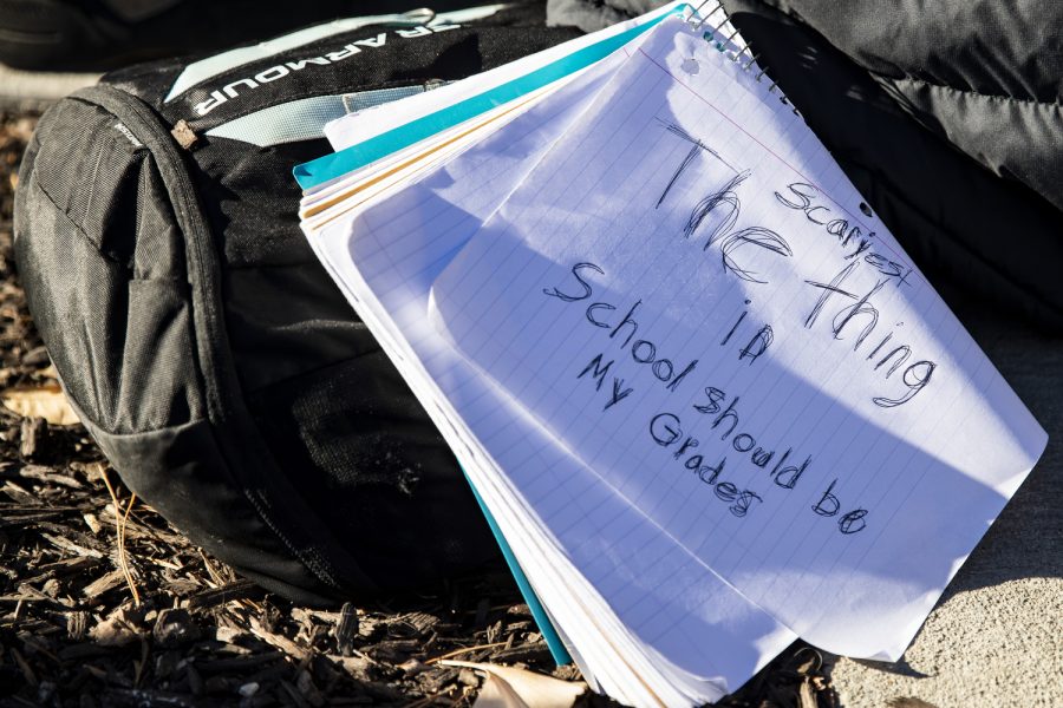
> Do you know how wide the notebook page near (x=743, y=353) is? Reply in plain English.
6.6 inches
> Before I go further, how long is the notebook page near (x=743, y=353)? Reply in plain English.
Maybe 10.2 inches.
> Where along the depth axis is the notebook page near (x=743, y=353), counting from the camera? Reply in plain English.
It's about 24.7 inches away.
